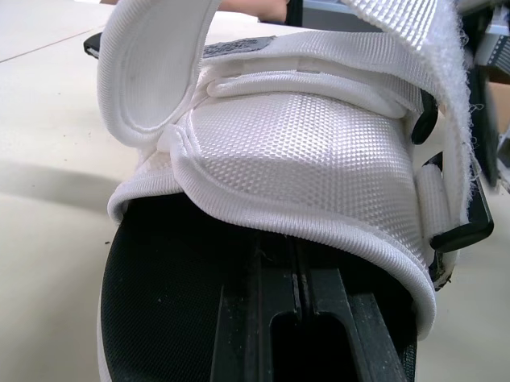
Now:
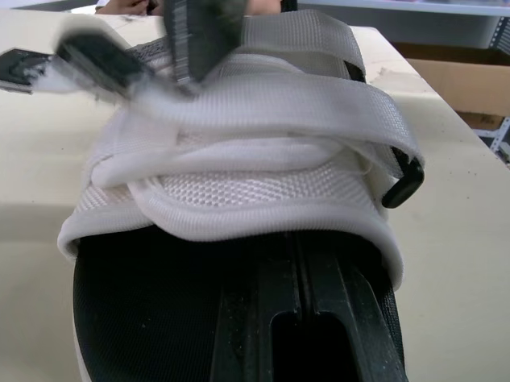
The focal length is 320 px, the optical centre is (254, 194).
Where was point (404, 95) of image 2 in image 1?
hidden
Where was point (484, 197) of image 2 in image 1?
hidden
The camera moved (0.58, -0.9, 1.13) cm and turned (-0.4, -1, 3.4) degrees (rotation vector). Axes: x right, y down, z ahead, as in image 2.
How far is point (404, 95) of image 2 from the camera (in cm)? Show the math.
Same point in image 1: hidden, so can't triangulate
Depth ≈ 28.0 cm
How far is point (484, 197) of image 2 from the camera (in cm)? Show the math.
Same point in image 1: hidden, so can't triangulate
Depth ≈ 16.2 cm
